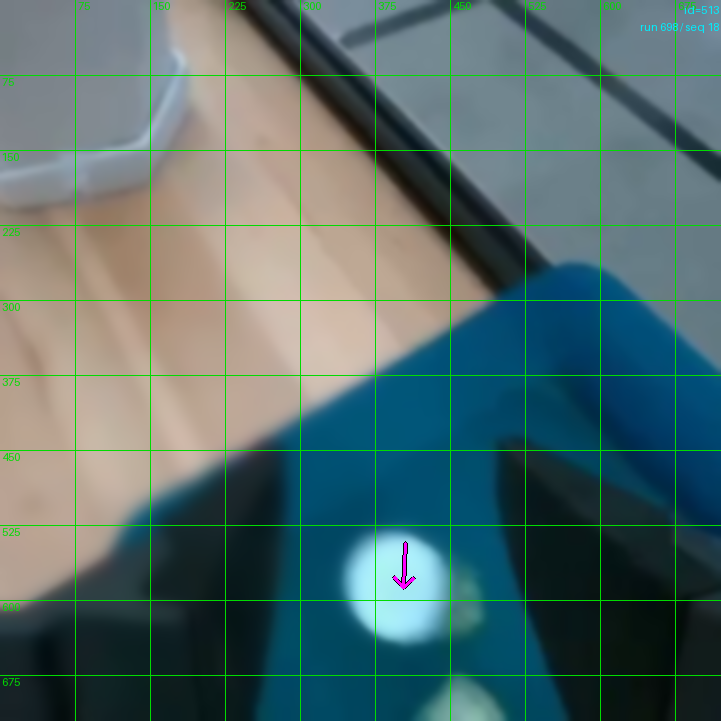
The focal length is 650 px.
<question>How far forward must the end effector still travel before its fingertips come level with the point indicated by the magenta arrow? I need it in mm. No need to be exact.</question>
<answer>90</answer>
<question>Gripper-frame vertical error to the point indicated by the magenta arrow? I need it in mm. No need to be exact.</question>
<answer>99 down</answer>
